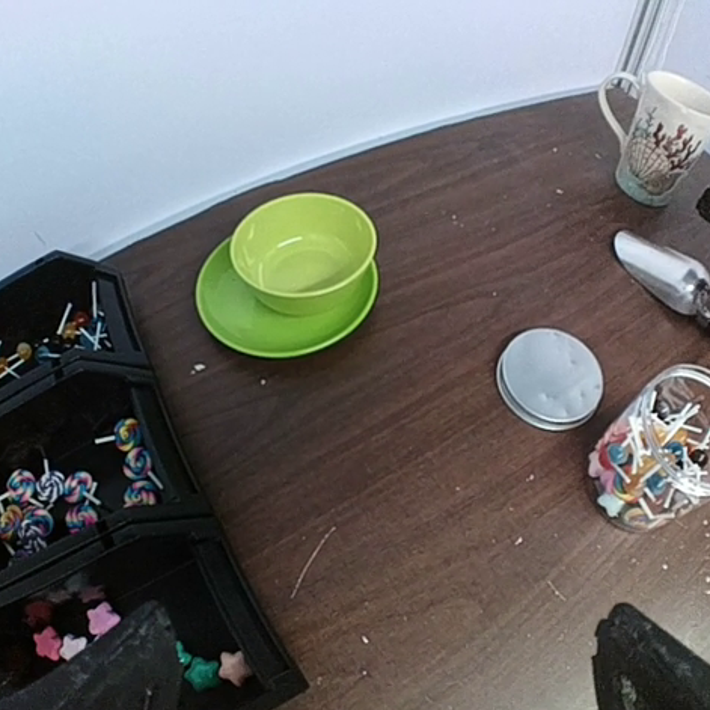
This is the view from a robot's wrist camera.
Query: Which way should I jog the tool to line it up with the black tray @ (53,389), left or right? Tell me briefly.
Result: Going by the photo, left.
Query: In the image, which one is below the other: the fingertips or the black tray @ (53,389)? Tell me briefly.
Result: In the image, the fingertips are below the black tray @ (53,389).
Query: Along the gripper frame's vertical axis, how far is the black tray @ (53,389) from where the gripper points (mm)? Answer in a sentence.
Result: It's 40mm down.
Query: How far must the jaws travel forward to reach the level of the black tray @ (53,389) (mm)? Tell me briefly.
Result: Roughly 194mm ahead of the tips.
